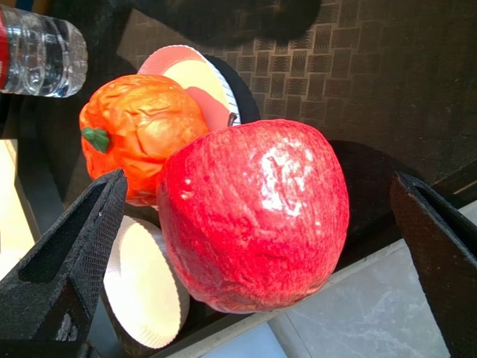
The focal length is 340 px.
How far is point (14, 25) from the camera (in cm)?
25.1
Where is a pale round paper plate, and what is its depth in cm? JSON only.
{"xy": [176, 61], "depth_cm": 21.0}
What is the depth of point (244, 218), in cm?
11.3
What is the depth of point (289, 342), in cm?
120.8
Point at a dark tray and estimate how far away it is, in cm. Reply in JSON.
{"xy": [426, 80], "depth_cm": 13.3}
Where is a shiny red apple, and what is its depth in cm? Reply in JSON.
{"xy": [254, 203], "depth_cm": 11.3}
